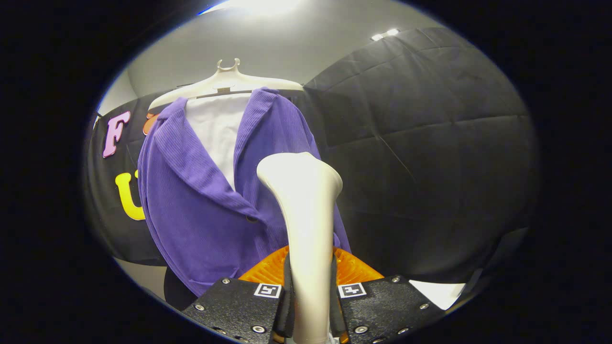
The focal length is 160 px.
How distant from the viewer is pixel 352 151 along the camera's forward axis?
0.701m

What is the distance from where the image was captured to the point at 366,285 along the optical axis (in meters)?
0.061

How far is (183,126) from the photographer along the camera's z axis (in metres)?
0.173

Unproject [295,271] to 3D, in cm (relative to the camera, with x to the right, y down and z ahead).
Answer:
(-1.1, 7.7, 9.4)

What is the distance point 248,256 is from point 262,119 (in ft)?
0.829

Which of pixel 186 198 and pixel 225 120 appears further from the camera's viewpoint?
pixel 225 120

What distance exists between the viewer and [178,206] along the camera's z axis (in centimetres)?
16.4

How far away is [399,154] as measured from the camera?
0.503 m

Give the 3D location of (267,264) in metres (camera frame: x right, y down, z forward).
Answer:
(-0.031, 0.072, 0.095)

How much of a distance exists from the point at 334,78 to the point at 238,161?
87.6cm

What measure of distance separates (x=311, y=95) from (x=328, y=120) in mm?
320

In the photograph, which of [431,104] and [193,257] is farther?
[431,104]

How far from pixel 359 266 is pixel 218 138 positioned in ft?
0.884

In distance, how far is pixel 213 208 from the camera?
187 millimetres

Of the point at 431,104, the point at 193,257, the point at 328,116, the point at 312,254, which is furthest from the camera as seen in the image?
the point at 328,116

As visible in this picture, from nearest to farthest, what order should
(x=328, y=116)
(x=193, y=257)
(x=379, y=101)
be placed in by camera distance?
(x=193, y=257), (x=379, y=101), (x=328, y=116)

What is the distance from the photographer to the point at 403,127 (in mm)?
473

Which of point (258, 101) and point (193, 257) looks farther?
point (258, 101)

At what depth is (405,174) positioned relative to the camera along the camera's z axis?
0.493 meters

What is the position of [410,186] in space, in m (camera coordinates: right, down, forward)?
(0.361, 0.032, 0.481)

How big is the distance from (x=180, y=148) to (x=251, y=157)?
115 mm

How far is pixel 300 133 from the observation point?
279 millimetres
